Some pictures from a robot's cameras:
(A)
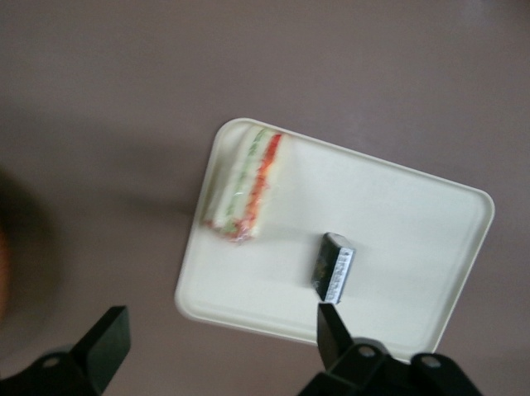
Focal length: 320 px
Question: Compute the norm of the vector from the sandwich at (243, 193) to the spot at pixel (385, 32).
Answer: 259 millimeters

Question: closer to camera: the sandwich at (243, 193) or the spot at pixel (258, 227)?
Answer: the sandwich at (243, 193)

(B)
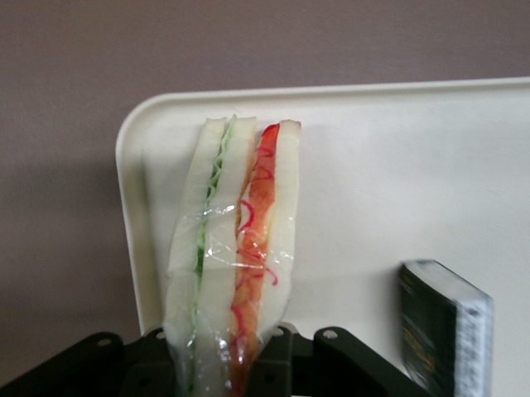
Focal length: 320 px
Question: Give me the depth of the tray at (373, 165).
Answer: 199 millimeters

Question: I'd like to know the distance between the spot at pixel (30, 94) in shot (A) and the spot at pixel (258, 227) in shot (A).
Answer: 307 millimeters

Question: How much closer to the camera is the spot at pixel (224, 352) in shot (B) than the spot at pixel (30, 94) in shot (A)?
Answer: 268 millimeters

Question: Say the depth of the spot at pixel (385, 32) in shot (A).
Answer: 384 millimeters

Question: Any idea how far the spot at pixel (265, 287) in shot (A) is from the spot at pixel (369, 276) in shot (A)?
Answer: 145 millimeters

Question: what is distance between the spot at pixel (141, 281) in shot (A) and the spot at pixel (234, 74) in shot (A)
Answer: 289 millimeters

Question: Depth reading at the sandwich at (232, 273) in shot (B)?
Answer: 110 millimeters

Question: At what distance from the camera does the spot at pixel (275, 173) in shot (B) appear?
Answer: 137 millimeters

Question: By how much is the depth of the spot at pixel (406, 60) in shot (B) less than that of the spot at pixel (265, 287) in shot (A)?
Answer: 244 millimeters

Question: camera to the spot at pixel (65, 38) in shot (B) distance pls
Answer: 180 millimeters

